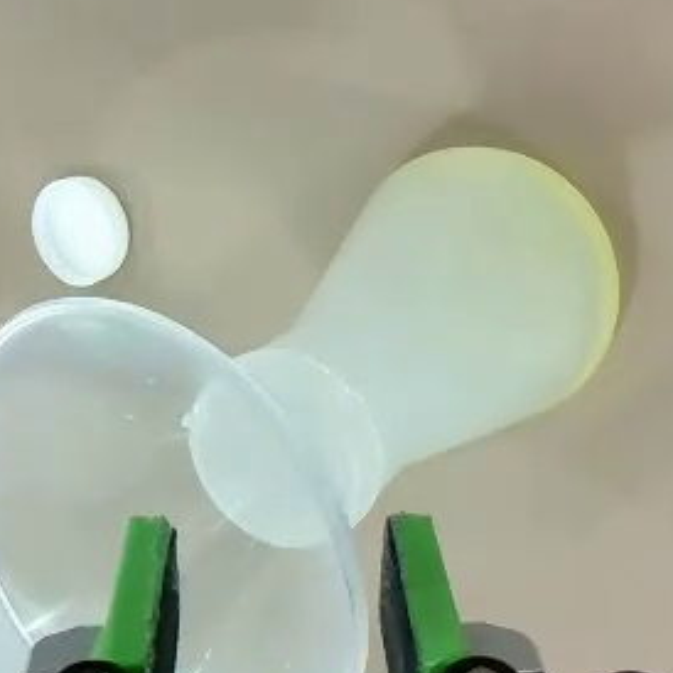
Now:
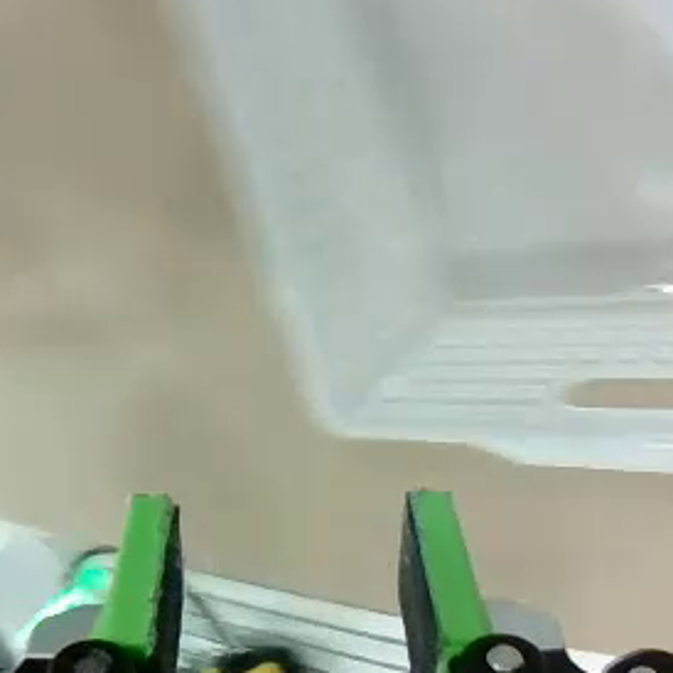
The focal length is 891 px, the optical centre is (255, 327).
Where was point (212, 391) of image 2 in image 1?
[526, 605]
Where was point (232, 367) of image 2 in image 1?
[570, 589]
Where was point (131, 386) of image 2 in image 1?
hidden
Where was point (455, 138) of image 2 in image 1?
out of view
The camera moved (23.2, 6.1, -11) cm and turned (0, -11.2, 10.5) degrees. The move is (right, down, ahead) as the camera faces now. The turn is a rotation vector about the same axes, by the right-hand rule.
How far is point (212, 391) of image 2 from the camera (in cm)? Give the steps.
In image 1: (526, 605)
Lens distortion: too large to triangulate
Depth by eye ≈ 44.8 cm
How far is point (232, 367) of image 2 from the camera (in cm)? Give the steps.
In image 1: (570, 589)
Lens distortion: too large to triangulate
Depth by eye ≈ 43.2 cm
